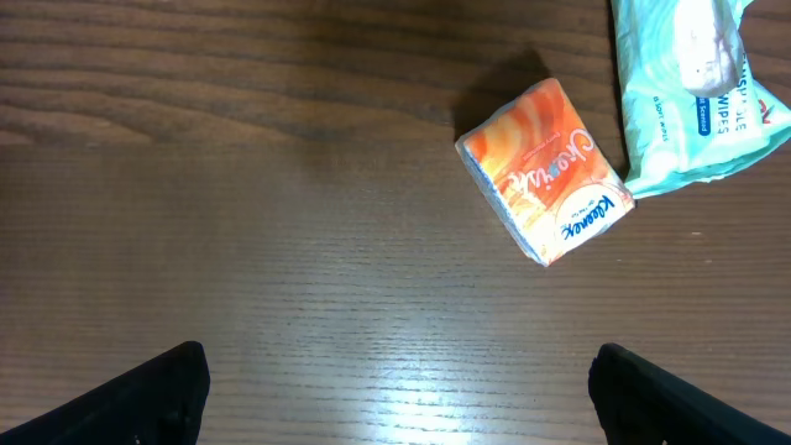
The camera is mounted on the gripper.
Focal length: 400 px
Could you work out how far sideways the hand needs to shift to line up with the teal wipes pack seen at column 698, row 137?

0.136 m right

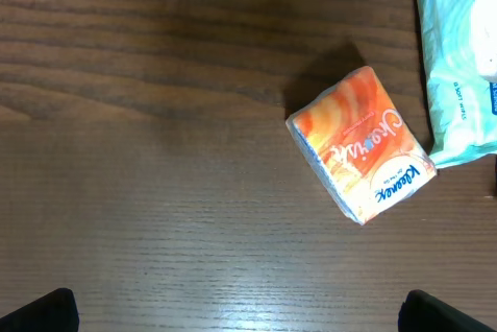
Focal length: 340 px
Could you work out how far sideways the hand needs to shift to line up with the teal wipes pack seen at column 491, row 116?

0.136 m right

